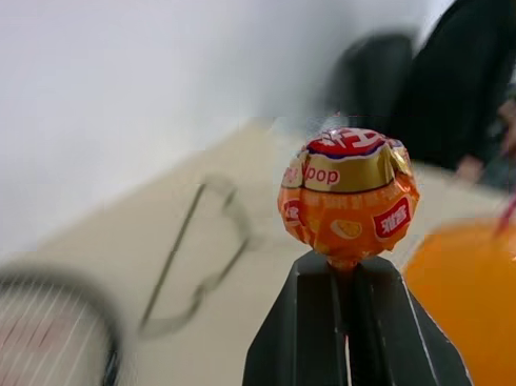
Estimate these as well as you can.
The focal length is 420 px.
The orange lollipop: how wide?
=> 2.6 cm.
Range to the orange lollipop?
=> 7.5 cm.
